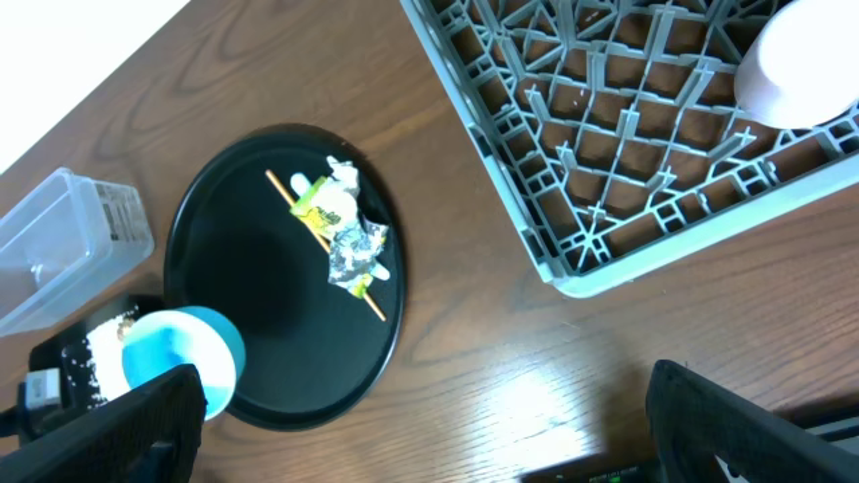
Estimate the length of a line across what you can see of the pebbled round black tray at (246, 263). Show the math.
Actual size ≈ 35.5 cm
Opposite edges: (221, 153), (359, 398)
Apparent size = √((359 − 221)² + (398 − 153)²) = 281 px
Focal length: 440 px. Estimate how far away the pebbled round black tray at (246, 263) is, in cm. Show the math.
Depth = focal length × actual size ÷ apparent size = 440 × 35.5 ÷ 281 = 55.6 cm
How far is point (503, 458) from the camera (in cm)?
44.4
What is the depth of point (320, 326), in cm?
52.2
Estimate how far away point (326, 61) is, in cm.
52.5
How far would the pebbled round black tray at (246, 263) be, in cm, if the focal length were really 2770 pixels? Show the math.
Depth = focal length × actual size ÷ apparent size = 2770 × 35.5 ÷ 281 = 349.9 cm
